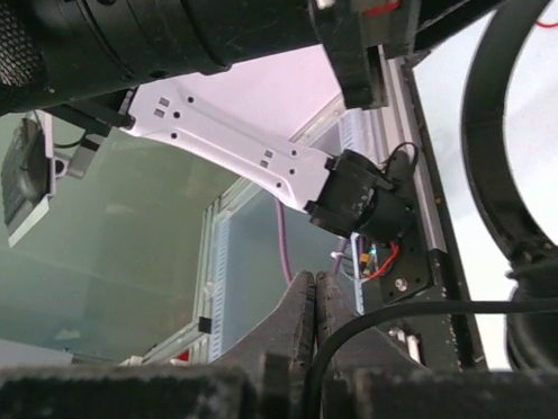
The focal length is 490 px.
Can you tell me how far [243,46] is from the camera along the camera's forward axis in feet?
0.469

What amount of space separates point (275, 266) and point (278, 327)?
71.4cm

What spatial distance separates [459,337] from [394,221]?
0.150 meters

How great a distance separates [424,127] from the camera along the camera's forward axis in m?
0.620

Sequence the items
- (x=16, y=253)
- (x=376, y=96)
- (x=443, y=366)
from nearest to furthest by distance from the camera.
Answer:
(x=376, y=96) < (x=443, y=366) < (x=16, y=253)

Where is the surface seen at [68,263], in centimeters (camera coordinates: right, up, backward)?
(-67.4, -17.3, -160.6)

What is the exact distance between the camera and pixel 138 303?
182.5cm

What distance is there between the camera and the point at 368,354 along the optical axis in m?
0.079

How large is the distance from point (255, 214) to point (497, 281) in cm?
54.5

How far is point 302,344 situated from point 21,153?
2.508 feet

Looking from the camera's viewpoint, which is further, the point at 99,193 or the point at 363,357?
the point at 99,193

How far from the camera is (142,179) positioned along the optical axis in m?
1.322

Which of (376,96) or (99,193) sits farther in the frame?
(99,193)

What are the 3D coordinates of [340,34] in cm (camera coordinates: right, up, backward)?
(1.5, 4.3, -12.0)

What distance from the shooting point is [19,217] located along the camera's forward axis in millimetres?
836

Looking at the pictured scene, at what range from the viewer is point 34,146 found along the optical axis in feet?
2.290

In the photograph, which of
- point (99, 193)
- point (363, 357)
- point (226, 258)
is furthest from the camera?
point (99, 193)

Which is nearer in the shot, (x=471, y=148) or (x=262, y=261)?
(x=471, y=148)

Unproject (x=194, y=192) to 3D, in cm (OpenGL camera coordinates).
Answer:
(-22.0, 4.5, -129.8)

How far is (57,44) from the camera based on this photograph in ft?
0.459

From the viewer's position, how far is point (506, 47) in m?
0.205

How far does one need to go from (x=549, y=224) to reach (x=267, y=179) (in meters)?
0.269

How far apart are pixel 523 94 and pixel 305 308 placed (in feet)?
1.630
